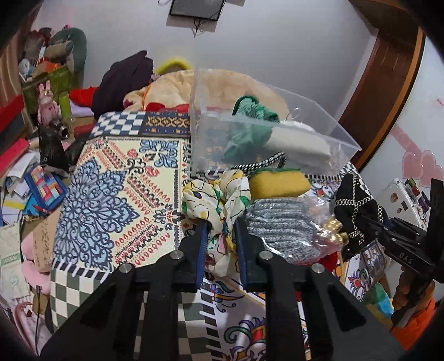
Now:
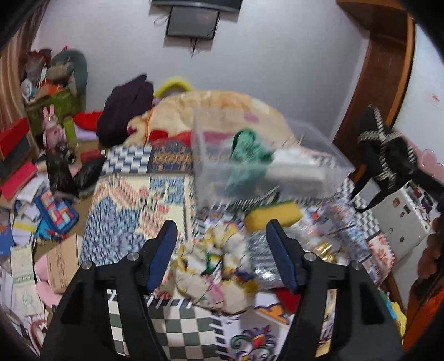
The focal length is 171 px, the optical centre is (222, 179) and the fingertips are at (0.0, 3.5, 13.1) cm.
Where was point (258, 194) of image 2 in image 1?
[261, 160]
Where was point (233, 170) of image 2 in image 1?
[234, 132]
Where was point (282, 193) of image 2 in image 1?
[286, 163]
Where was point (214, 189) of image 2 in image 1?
[212, 152]
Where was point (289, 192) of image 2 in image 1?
[292, 165]
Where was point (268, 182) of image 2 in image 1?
[271, 151]
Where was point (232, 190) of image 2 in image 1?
[231, 155]
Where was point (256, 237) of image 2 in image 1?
[259, 205]
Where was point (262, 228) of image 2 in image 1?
[267, 196]
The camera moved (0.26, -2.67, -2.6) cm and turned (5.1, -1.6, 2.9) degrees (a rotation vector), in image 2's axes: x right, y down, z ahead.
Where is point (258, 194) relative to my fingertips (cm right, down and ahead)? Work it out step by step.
In image 1: (261, 160)
Lens distortion: small
Without the rotation = (261, 160) rotated by (-5.1, 1.6, -2.9) degrees = (265, 173)
Disparity in y = 173 - 194 = -21 px
Pixels from centre = 173 - 179 = -6 px
Depth = (focal length × move down - pixels from centre × move ahead) / disparity = (171 × (-2.67) - (-6) × (-2.6)) / (-21) = (-456.57 - 15.6) / (-21) = -472.17 / (-21) = 22.5 cm
Right of the camera = (x - centre x) × depth / focal length = (258 - 222) × 22.5 / 171 = 4.7 cm
Down from the camera = (y - centre y) × depth / focal length = (194 - 179) × 22.5 / 171 = 2.0 cm
Offset = (right, down, depth) - fingertips = (4.7, 2.0, 22.5) - (0.0, 3.5, 13.1) = (4.7, -1.5, 9.4) cm
If I closed now, would that point be between the fingertips? no
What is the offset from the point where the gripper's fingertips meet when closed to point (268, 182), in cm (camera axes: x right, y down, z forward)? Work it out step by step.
In image 1: (271, 151)
Lens distortion: too large to triangulate
Estimated depth ≈ 20.3 cm
Right of the camera = (x - centre x) × depth / focal length = (268 - 222) × 20.3 / 171 = 5.5 cm
Down from the camera = (y - centre y) × depth / focal length = (182 - 179) × 20.3 / 171 = 0.4 cm
Offset = (right, down, depth) - fingertips = (5.5, 0.4, 20.3) - (0.0, 3.5, 13.1) = (5.5, -3.1, 7.2) cm
If I closed now, would that point be between the fingertips? no
